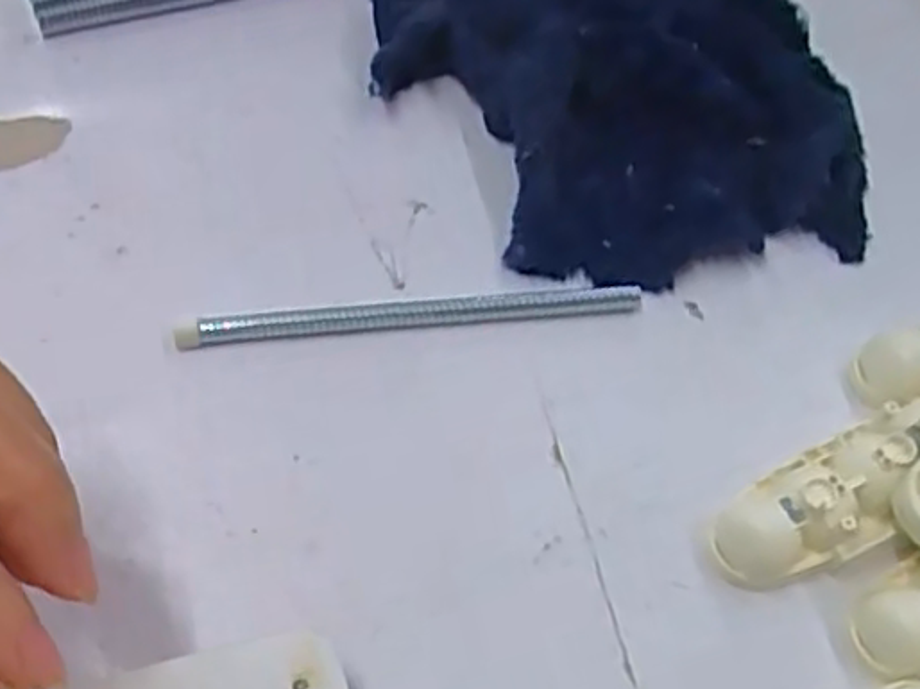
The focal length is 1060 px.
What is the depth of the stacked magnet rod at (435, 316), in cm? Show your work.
Endpoints: (173, 334), (642, 295)
Actual size ≈ 11.7 cm
Apparent size = √((642 − 173)² + (334 − 295)²) = 471 px
Distance = focal length × actual size / apparent size = 1060 × 11.7 / 471 = 26.3 cm
